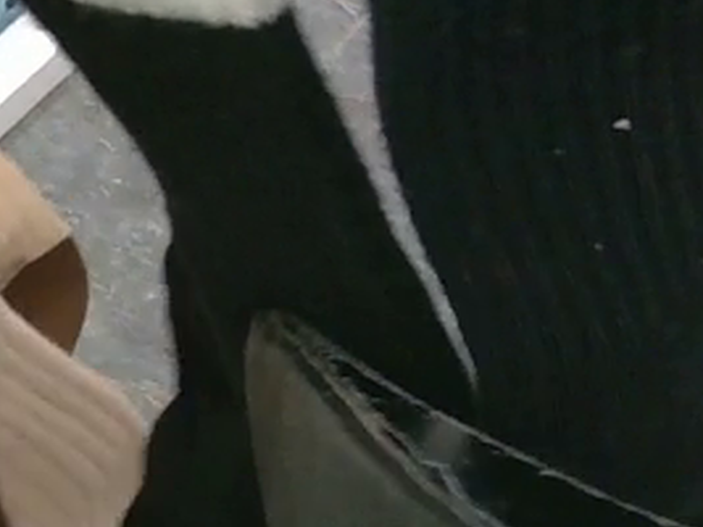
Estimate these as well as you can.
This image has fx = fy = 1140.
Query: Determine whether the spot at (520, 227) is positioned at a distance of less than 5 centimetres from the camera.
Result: no
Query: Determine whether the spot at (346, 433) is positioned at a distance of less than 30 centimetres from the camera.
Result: yes
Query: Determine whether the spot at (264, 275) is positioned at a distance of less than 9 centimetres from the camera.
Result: no
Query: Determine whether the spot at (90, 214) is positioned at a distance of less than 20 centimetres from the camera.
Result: no
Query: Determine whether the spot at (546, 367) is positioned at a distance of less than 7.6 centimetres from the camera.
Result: no
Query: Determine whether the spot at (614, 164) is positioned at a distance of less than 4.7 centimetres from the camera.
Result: no
